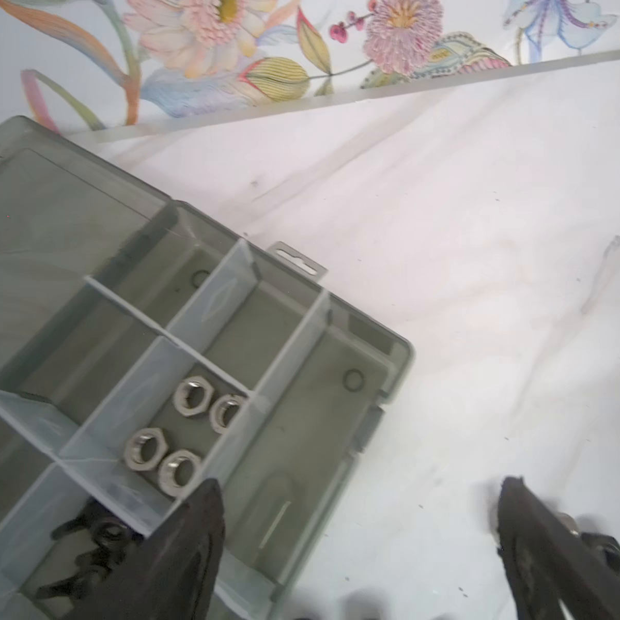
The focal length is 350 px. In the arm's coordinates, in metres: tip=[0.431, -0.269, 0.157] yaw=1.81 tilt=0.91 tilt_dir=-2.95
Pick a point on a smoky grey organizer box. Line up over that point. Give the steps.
Smoky grey organizer box: at (370, 332)
Where the gripper would land: (345, 490)
Offset right in the picture ≈ 0.015 m
Offset up in the picture ≈ 0.088 m
Picture right, in the arm's axes = (cos(yaw), sin(yaw)) = (cos(1.81), sin(1.81)) = (-0.237, 0.972)
Picture up, in the arm's axes = (-sin(yaw), cos(yaw)) = (-0.972, -0.237)
Move = offset right · picture right + offset up · picture up = 0.015 · (-0.237, 0.972) + 0.088 · (-0.972, -0.237) = (-0.089, -0.006) m
New position = tip + move = (0.431, -0.269) + (-0.089, -0.006) = (0.342, -0.275) m
Distance to move = √((-0.089)² + (-0.006)²) = 0.089 m
Already lined up (within 0.02 m)? 0.089 ≥ 0.02, so no
